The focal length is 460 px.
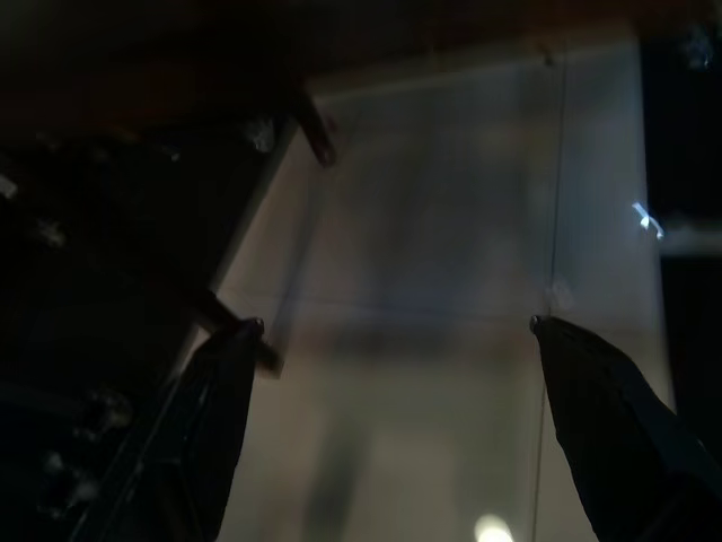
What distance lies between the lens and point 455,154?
93.3cm

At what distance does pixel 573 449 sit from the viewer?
9.3 cm

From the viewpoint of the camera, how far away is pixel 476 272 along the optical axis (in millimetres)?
796

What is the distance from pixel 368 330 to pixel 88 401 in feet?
1.748

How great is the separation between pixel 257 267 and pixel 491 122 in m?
0.569

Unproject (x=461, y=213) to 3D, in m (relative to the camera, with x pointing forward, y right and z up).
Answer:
(0.855, 0.191, 0.097)

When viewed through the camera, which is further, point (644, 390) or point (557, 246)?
point (557, 246)

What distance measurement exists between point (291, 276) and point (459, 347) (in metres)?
0.349

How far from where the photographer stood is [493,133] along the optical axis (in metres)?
0.928

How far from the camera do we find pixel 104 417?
0.834m

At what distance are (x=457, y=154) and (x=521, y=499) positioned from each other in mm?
634

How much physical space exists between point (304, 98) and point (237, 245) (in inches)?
14.46

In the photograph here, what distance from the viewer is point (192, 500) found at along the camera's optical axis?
0.069 metres

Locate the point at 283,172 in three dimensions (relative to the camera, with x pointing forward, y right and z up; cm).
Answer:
(106.9, -18.0, 21.9)

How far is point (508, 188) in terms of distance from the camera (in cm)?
85.3

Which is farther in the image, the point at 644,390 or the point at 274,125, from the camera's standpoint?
the point at 274,125

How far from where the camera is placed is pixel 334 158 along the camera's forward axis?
1.036m

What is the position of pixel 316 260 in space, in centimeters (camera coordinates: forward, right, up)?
(89.5, -8.6, 1.0)

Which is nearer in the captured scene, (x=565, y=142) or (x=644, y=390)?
(x=644, y=390)

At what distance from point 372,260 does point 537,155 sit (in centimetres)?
37.3

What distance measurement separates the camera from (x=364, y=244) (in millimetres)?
882
